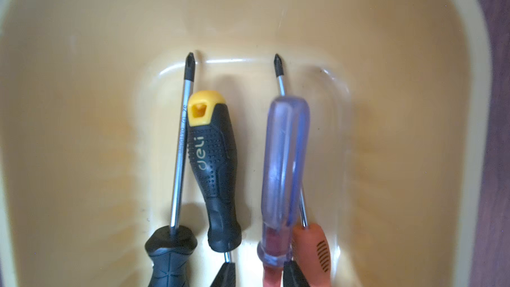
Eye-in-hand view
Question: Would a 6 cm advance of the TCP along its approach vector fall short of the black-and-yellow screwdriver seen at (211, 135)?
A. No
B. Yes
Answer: A. No

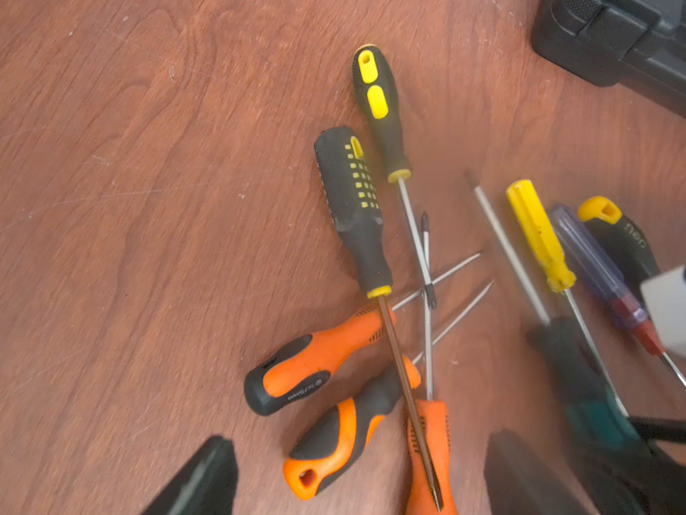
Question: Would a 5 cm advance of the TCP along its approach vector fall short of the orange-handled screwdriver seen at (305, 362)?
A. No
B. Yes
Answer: B. Yes

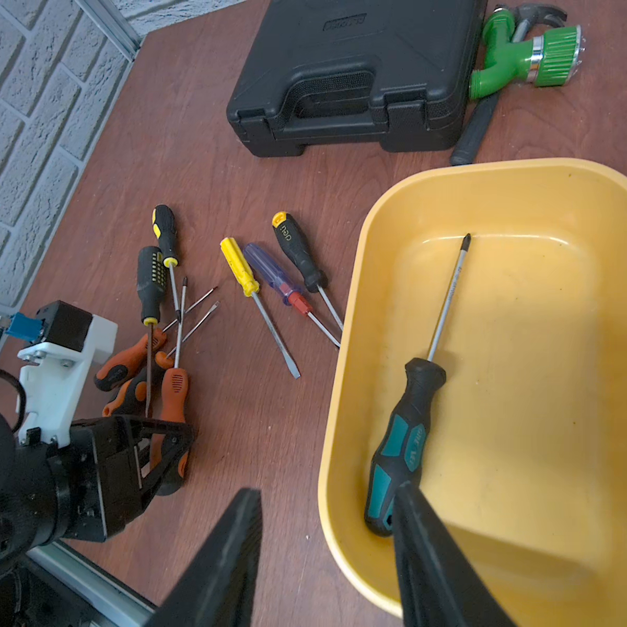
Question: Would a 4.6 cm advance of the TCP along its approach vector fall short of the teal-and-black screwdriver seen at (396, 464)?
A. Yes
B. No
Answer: A. Yes

